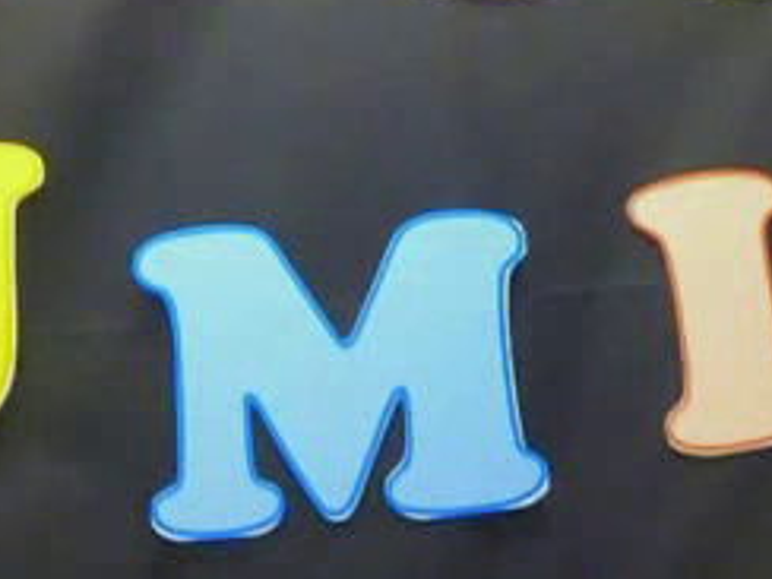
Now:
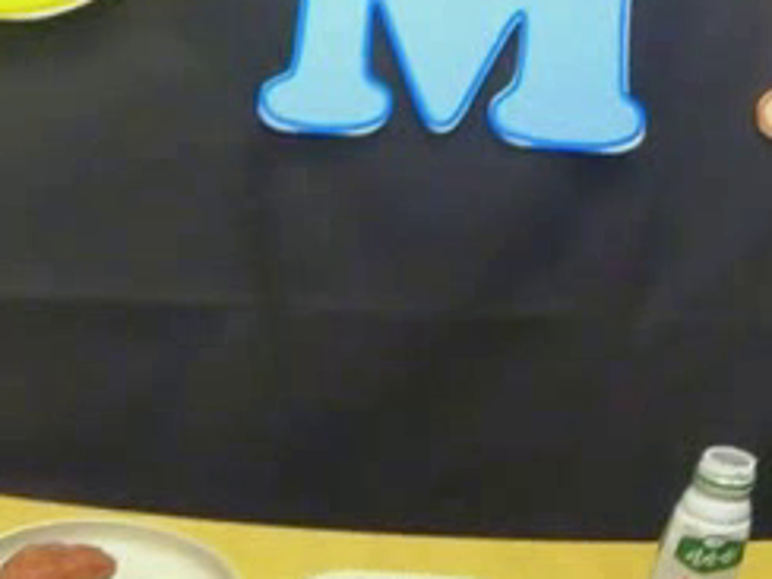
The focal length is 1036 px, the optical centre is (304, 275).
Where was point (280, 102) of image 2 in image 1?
[172, 515]
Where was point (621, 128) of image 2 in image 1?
[524, 483]
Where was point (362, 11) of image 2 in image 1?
[239, 414]
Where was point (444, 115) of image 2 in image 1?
[339, 503]
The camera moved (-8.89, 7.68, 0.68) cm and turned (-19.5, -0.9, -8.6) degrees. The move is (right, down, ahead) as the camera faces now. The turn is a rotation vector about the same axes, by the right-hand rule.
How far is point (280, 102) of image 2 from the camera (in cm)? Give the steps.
In image 1: (172, 515)
Lens distortion: too large to triangulate
Depth ≈ 87.3 cm
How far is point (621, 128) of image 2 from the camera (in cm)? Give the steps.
In image 1: (524, 483)
Lens distortion: too large to triangulate
Depth ≈ 91.2 cm
